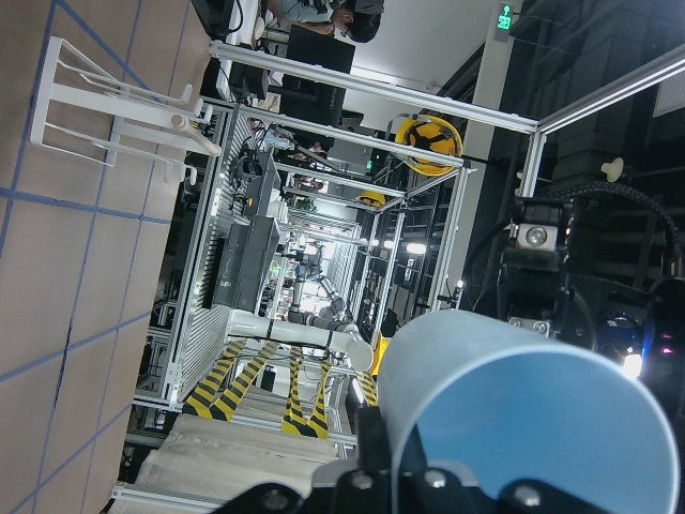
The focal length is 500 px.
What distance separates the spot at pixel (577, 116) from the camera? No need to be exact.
Measured from the camera, the spot at pixel (577, 116) is 1.20 meters away.

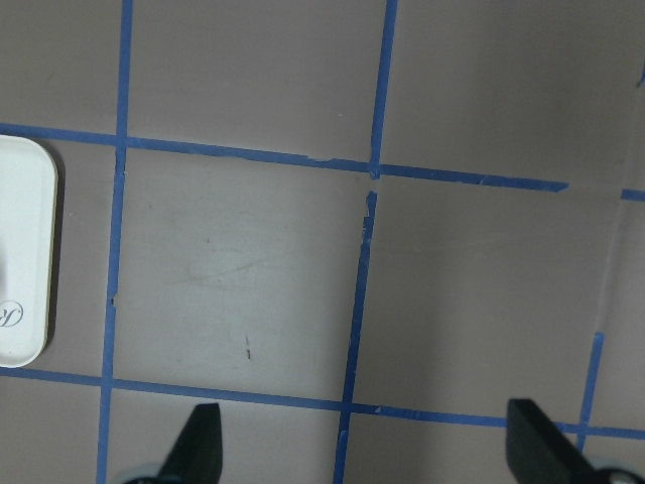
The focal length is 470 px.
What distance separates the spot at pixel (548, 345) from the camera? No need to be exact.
Measured from the camera, the spot at pixel (548, 345) is 0.46 meters away.

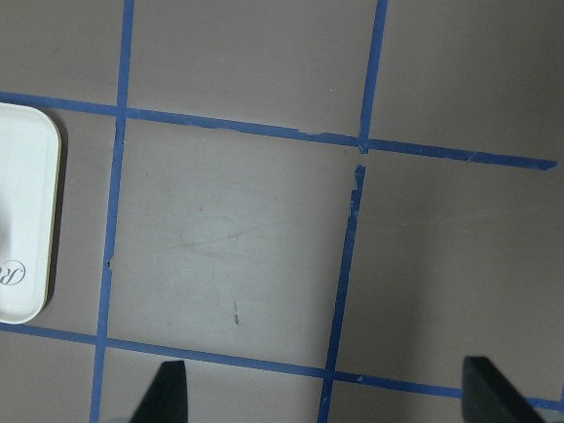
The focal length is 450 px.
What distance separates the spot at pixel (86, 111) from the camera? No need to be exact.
Measured from the camera, the spot at pixel (86, 111) is 0.45 meters away.

